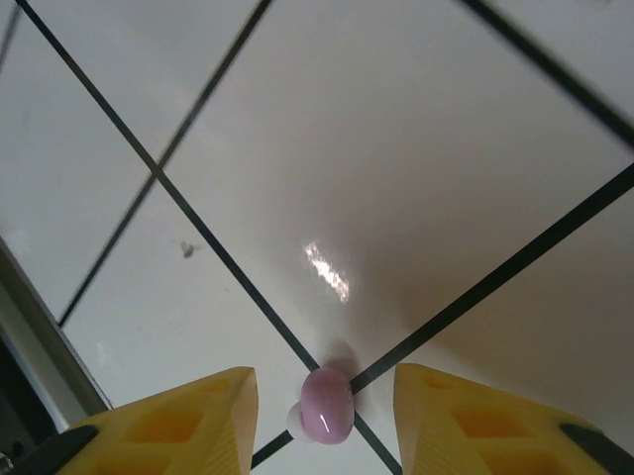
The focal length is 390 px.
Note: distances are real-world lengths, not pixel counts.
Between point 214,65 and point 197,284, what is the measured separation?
0.074 m

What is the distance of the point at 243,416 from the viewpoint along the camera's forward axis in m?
0.079

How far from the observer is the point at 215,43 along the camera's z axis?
0.401 ft

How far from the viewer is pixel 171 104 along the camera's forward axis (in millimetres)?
133

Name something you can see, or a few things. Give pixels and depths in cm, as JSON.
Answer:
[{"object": "earbud", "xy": [327, 406], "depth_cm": 11.5}]

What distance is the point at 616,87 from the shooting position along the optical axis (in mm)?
81

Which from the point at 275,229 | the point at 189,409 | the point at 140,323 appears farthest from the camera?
the point at 140,323

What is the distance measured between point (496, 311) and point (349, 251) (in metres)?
0.041

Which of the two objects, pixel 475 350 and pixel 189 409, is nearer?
pixel 189 409

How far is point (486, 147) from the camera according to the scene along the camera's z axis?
0.093 metres

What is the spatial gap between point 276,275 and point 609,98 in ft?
0.311

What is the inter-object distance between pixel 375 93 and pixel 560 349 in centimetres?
7.8

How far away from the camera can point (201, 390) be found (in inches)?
3.03

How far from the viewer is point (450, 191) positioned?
0.098 metres

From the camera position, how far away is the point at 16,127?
174 mm

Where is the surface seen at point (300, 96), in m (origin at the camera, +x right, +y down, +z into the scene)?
(-0.005, -0.042, 0.112)

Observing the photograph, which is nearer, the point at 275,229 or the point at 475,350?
the point at 475,350

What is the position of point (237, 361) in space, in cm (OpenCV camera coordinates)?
(-2.8, 4.2, 13.6)
